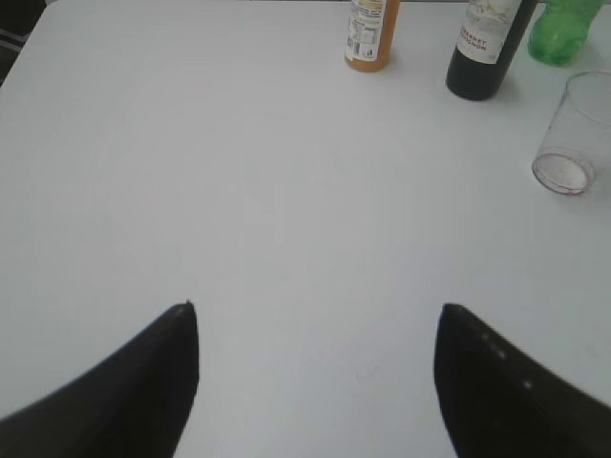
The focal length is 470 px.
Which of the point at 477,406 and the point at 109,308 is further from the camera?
the point at 109,308

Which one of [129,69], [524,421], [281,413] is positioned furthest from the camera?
[129,69]

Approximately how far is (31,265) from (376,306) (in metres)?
0.264

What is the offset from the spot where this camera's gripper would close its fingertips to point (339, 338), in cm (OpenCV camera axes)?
(2.0, 5.6, 21.9)

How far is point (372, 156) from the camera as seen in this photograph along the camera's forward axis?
46.3 cm

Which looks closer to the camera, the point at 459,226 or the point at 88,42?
the point at 459,226

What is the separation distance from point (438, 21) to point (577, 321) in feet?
1.467

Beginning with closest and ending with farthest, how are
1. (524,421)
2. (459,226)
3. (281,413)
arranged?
(524,421), (281,413), (459,226)

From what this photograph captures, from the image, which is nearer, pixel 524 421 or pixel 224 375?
pixel 524 421

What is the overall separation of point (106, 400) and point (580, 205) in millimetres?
450

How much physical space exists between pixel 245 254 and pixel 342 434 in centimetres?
15.4

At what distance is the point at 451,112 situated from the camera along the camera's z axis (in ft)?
1.682

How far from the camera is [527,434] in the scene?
74 mm

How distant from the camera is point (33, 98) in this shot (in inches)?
18.75

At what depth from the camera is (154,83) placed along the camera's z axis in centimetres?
51.1

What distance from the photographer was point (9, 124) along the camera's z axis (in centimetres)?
45.0

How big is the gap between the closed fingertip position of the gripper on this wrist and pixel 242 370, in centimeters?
21.9

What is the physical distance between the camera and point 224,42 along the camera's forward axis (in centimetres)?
57.3

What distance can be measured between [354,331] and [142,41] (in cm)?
42.7

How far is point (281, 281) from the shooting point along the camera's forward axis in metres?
0.367

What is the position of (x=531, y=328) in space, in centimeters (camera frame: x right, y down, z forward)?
(16.4, 8.3, 34.6)

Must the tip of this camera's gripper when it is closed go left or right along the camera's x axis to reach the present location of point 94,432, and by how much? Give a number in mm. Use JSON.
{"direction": "left", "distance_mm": 33}

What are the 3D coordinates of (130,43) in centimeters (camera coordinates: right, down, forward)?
(-20.7, -20.1, 55.1)

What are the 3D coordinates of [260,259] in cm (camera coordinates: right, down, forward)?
(-3.9, 3.5, 38.0)

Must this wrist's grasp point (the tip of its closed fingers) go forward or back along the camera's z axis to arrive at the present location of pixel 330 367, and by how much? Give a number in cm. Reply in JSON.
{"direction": "forward", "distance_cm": 20.5}

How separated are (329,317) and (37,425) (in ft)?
0.950

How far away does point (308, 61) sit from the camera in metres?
0.564
